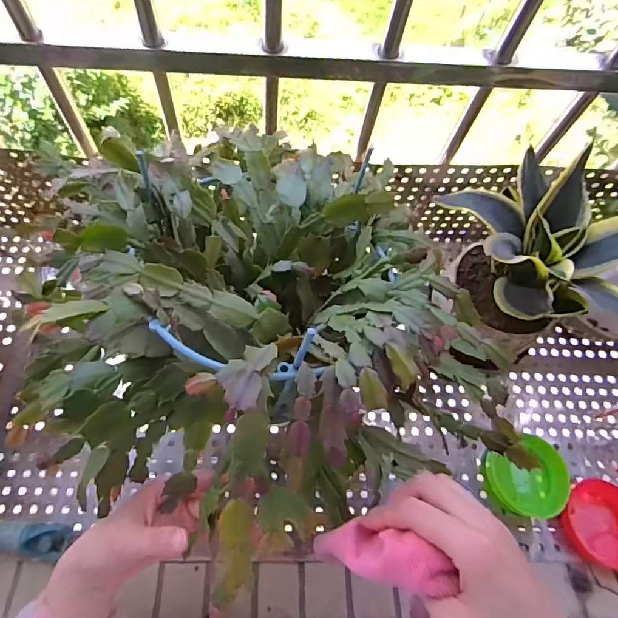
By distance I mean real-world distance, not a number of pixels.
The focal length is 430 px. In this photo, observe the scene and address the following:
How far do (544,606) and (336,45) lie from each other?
45.6 cm

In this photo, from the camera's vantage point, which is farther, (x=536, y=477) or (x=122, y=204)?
(x=536, y=477)

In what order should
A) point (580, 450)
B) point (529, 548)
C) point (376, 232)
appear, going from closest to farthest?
point (376, 232) → point (529, 548) → point (580, 450)

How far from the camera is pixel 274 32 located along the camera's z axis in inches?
14.57

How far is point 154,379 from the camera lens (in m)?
0.330

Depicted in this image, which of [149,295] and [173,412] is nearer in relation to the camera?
[149,295]

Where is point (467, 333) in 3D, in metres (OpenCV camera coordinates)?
(0.114, 0.016, 0.321)

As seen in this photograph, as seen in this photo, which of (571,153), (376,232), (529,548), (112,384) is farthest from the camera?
(571,153)

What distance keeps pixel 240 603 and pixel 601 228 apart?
53.8 centimetres

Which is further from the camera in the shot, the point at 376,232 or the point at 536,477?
the point at 536,477

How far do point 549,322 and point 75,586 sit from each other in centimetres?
53.7

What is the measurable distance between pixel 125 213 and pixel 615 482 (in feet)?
2.114

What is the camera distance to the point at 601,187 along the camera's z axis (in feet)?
1.882

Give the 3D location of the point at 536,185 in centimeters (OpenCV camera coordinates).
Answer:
(23.9, -13.3, 45.8)

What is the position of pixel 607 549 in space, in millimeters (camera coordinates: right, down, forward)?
(342, 273, 541)

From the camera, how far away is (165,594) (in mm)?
478

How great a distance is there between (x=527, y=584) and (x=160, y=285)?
0.966ft

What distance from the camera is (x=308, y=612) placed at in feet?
1.589

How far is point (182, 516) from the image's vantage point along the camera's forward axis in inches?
14.68

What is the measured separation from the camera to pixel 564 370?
0.636 m

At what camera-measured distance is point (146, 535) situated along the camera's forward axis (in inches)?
13.11

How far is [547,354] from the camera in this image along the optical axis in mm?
642

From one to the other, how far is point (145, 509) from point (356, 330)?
232mm
